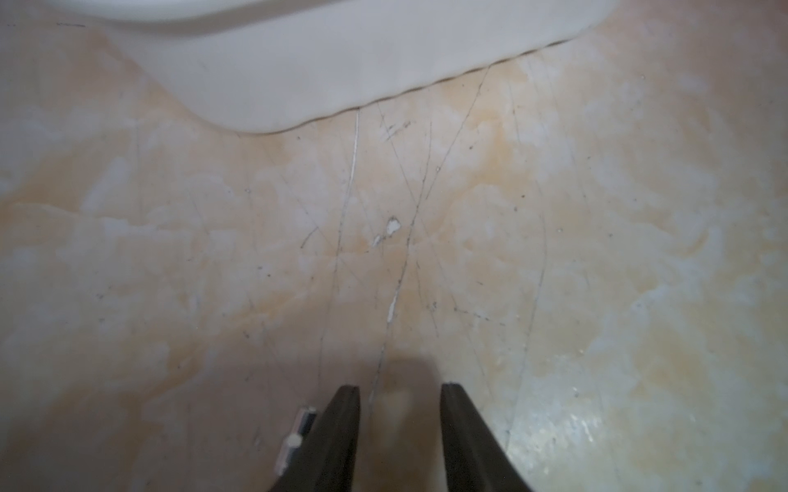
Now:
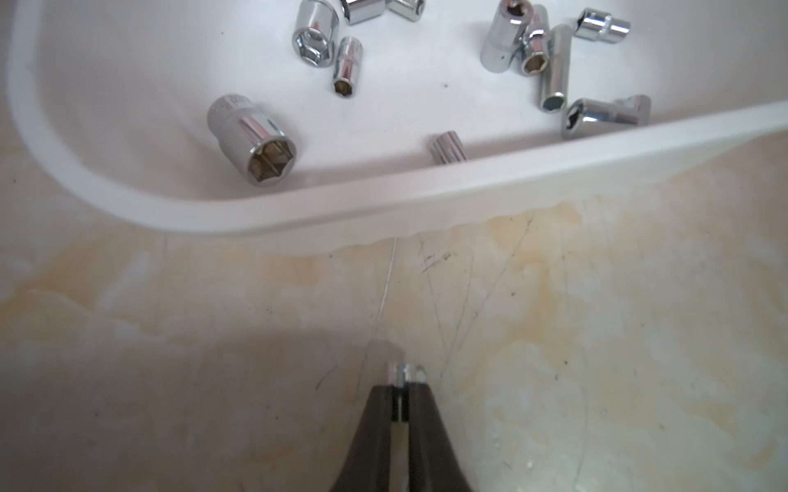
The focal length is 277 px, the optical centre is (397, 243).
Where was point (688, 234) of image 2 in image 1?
[625, 78]
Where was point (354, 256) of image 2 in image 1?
[321, 135]
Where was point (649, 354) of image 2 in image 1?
[596, 180]
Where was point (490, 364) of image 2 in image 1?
[456, 207]
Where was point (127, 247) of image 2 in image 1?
[101, 156]
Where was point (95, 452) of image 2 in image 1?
[106, 326]
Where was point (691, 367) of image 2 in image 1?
[633, 185]
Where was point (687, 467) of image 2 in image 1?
[633, 263]
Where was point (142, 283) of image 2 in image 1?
[122, 184]
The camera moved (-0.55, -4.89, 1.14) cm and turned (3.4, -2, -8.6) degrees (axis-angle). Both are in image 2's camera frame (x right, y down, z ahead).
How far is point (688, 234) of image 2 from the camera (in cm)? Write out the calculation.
Match in image 1: (625, 78)
Lens distortion: small, but non-square pixels can throw off triangulation
Estimated depth ≈ 13.1 cm
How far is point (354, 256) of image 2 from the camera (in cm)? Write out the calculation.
Match in image 1: (321, 135)
Lens distortion: small
Corrected for the turn = (321, 135) rotated by (-3.4, 2, 8.6) degrees = (348, 145)
Parallax in y = 145 - 256 = -111 px
Pixels from centre = 145 - 243 = -98 px
Depth = (focal length * move down - pixels from centre * move ahead) / parallax = (277 * (-4.89) - (-98) * 1.14) / (-111) = (-1354.53 - (-111.72)) / (-111) = -1242.81 / (-111) = 11.2 cm
